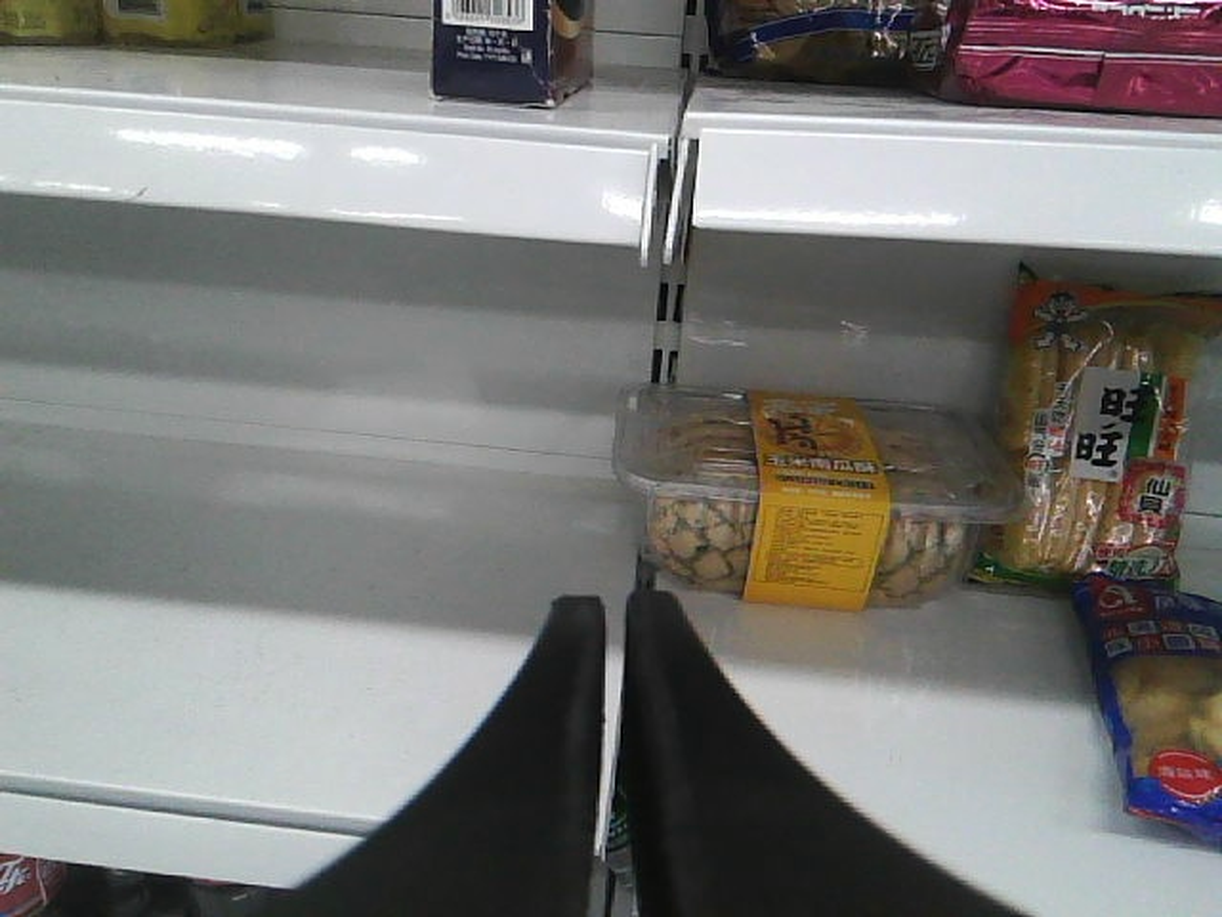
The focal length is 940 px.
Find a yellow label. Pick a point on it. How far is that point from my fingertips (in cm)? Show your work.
Where the fingertips would meet: at (609, 665), depth ≈ 12.0 cm
Yellow label: at (812, 497), depth ≈ 52.7 cm
Ahead = object depth - fingertip depth = 52.7 - 12.0 = 40.7 cm
Right of the fingertips ≈ 11.3 cm
Down from the fingertips ≈ 0.8 cm
Distance = √(ahead² + right² + down²) = √(40.7² + 11.3² + 0.8²) = 42.2 cm
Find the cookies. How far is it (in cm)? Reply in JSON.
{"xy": [510, 46], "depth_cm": 31.8}
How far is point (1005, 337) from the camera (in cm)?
63.6
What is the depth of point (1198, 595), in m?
0.62
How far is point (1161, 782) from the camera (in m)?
0.42
